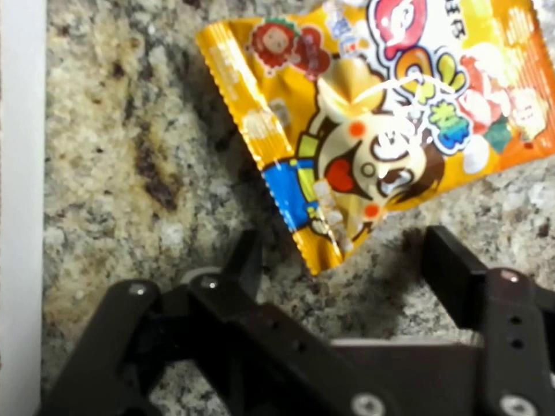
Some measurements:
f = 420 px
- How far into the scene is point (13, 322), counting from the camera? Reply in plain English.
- Point (13, 322) sits 0.125 meters from the camera.
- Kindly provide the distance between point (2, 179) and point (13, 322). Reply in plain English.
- The real-world distance between point (2, 179) and point (13, 322) is approximately 0.045 meters.
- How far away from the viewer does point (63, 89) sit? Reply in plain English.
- The picture puts point (63, 89) at a depth of 0.147 meters.
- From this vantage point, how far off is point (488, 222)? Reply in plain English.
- The camera is separated from point (488, 222) by 0.170 meters.
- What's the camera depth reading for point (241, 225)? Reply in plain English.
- The z-distance from the camera to point (241, 225) is 0.160 meters.
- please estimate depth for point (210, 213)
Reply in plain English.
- From where the picture was taken, point (210, 213) is about 0.158 meters away.
